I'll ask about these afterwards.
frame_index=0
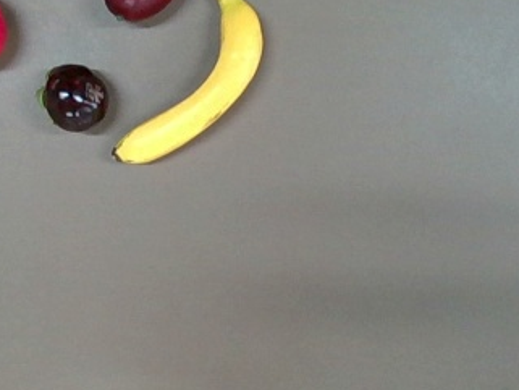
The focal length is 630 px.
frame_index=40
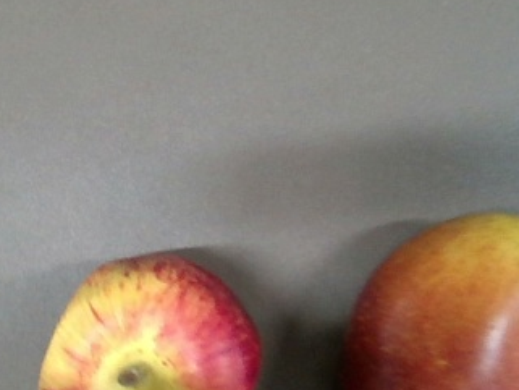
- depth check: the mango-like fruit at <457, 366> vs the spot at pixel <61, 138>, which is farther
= spot at pixel <61, 138>
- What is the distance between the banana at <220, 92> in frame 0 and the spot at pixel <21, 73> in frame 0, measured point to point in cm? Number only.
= 19.7
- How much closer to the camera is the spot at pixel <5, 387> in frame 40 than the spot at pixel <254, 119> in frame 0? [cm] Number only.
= 37.5
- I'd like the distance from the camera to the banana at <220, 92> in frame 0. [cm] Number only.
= 57.0
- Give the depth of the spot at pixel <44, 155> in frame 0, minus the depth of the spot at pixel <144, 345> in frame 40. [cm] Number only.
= 42.4
